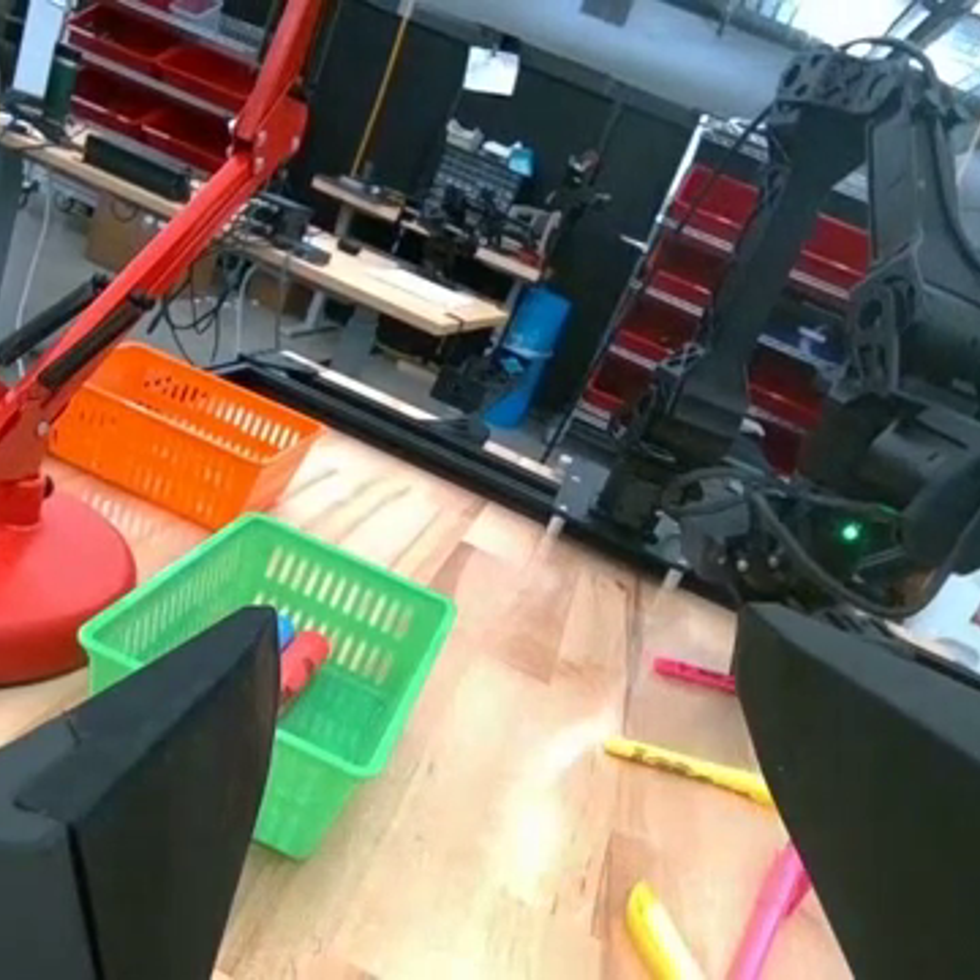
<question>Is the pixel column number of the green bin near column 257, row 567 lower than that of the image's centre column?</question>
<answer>Yes</answer>
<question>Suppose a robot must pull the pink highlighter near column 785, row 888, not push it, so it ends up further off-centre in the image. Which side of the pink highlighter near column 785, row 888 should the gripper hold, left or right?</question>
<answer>Right</answer>
